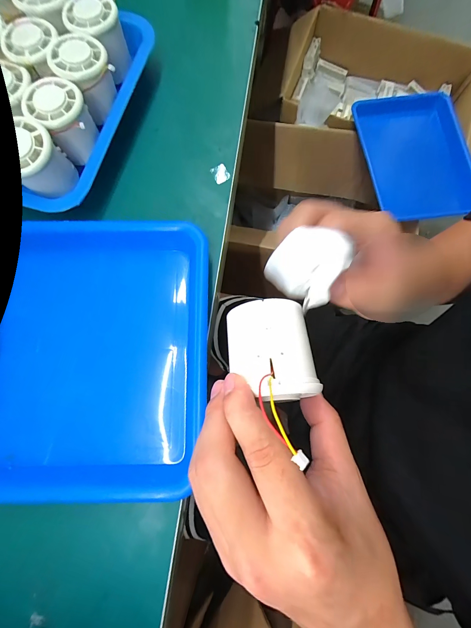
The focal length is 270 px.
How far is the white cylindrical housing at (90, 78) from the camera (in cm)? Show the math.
Edge pixels: (54, 40), (111, 109)
True size ≈ 9.5 cm
Size in pixels = √((111 − 54)² + (109 − 40)²) = 89 px
Depth = focal length × true size ÷ size in pixels = 270 × 9.5 ÷ 89 = 28.8 cm
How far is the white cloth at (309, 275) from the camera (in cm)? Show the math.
Edge pixels: (342, 232), (285, 296)
True size ≈ 5.2 cm
Size in pixels = √((342 − 285)² + (296 − 232)²) = 86 px
Depth = focal length × true size ÷ size in pixels = 270 × 5.2 ÷ 86 = 16.3 cm
